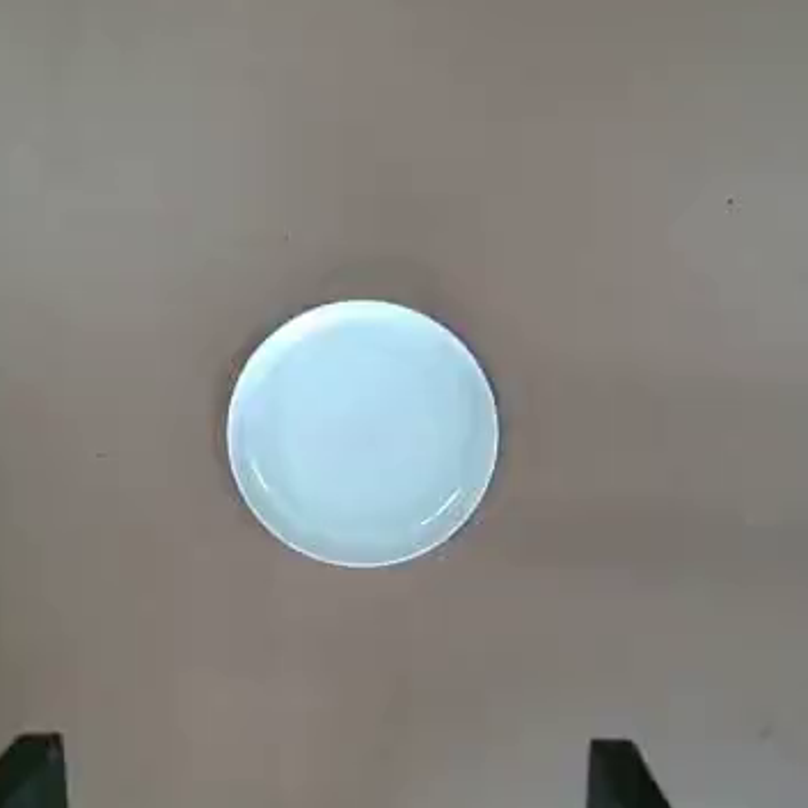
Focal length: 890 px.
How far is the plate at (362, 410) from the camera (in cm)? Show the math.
Actual size ≈ 18.6 cm
Edge pixels: (227, 433), (497, 433)
Size in pixels = 497 - 227 = 270 px
Distance = focal length * actual size / size in pixels = 890 * 18.6 / 270 = 61.3 cm
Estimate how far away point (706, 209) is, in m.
0.599
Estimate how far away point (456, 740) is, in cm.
68.2
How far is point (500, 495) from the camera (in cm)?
64.0
